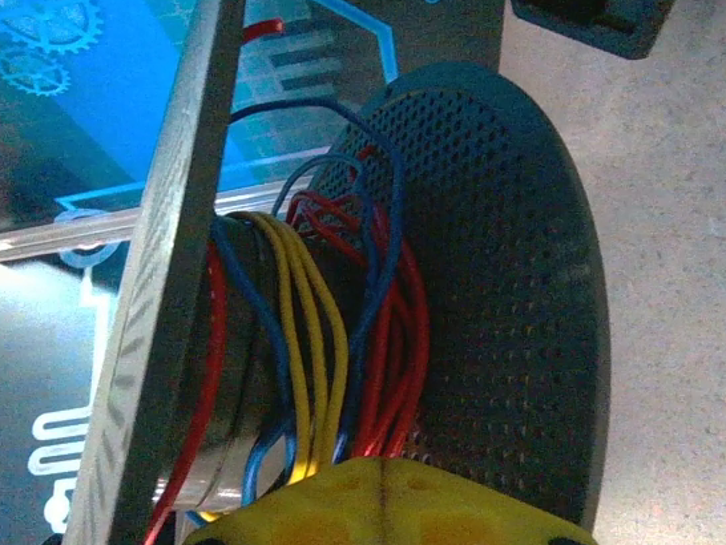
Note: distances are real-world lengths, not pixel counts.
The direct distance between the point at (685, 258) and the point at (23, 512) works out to 95cm.
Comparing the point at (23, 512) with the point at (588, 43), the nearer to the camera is the point at (588, 43).
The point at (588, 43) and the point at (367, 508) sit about 25cm from each other.
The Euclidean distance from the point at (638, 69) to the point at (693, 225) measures 10cm.
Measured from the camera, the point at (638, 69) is 31cm away.
